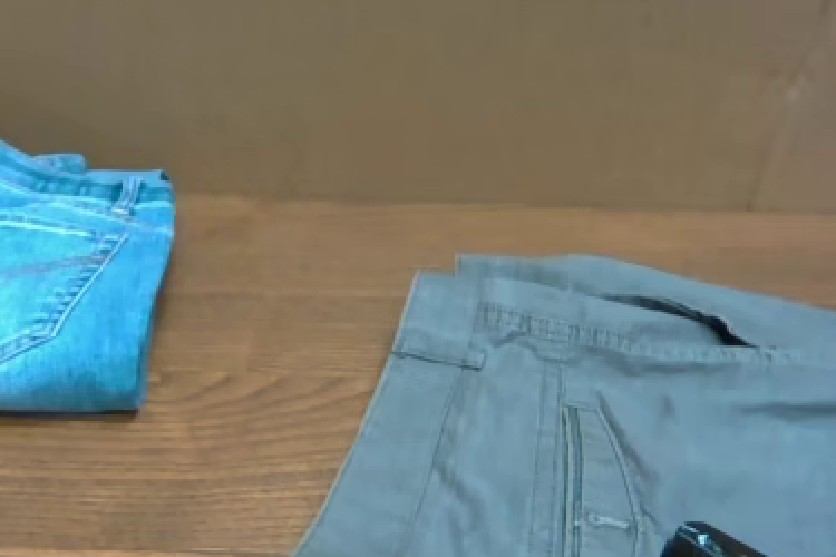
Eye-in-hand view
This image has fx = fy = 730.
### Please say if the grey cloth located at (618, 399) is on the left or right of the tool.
Right for the grey cloth located at (618, 399).

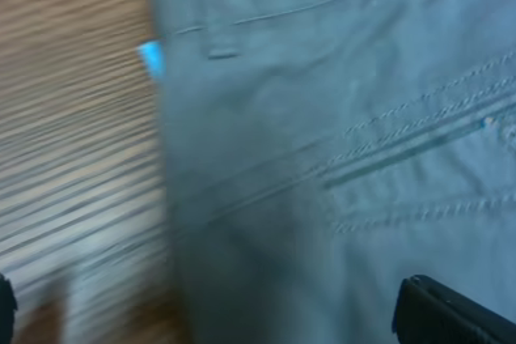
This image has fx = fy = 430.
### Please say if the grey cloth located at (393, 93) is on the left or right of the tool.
Right for the grey cloth located at (393, 93).

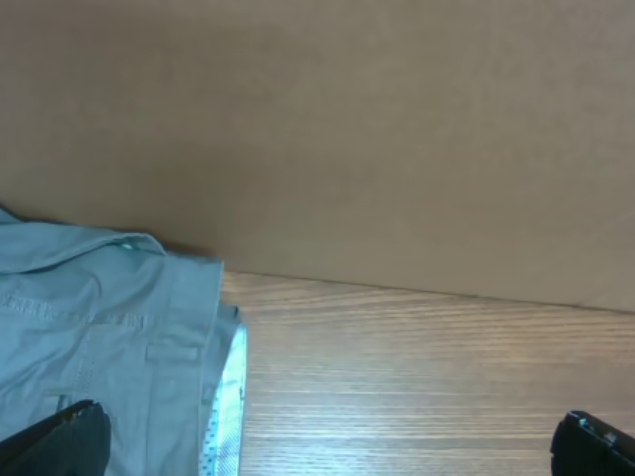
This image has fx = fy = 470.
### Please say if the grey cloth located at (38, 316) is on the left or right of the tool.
Left for the grey cloth located at (38, 316).

